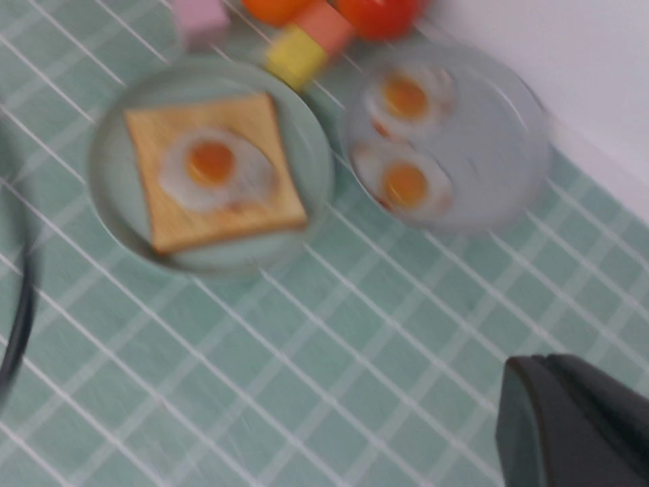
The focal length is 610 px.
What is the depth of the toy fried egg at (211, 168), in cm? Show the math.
Actual size ≈ 8.3 cm
Edges: (158, 180), (265, 157)
Size in the image = √((265 − 158)² + (180 − 157)²) = 109 px
Distance from the camera = focal length × actual size ÷ size in the image = 610 × 8.3 ÷ 109 = 46.4 cm
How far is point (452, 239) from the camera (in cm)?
51.7
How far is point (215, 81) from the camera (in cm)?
50.5
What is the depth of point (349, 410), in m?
0.46
